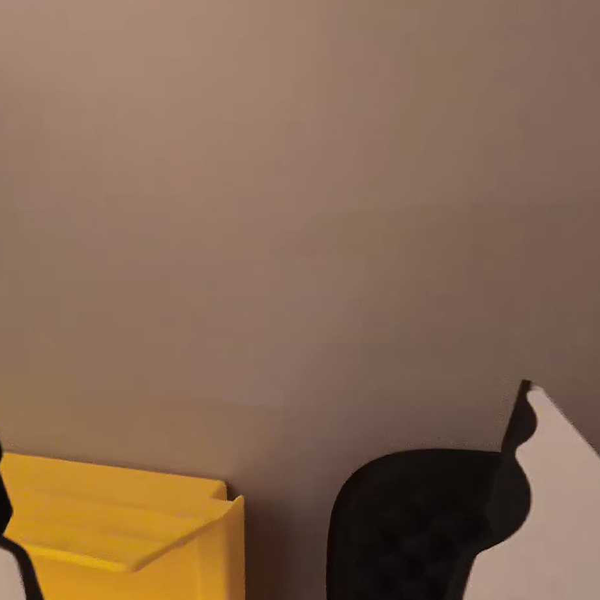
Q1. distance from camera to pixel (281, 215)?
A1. approximately 9.5in

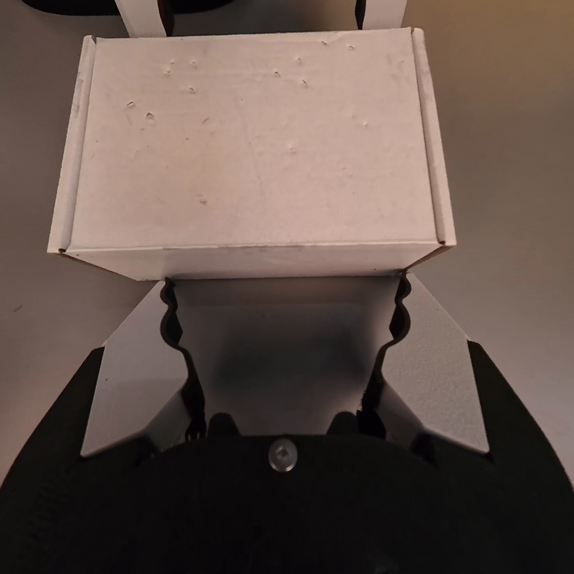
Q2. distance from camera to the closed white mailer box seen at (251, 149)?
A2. approximately 4.0in

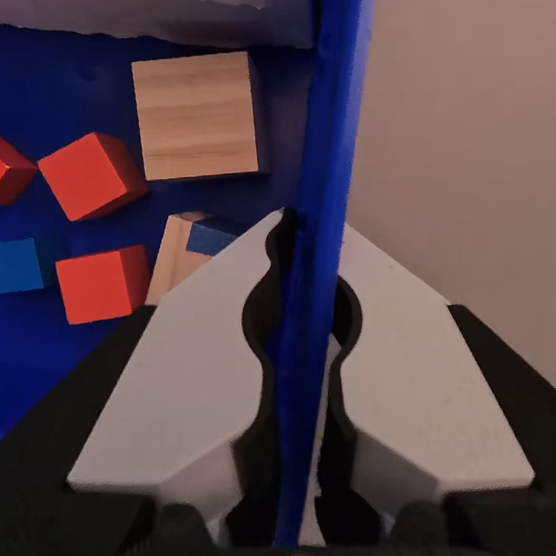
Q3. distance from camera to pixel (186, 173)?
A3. approximately 6.3in

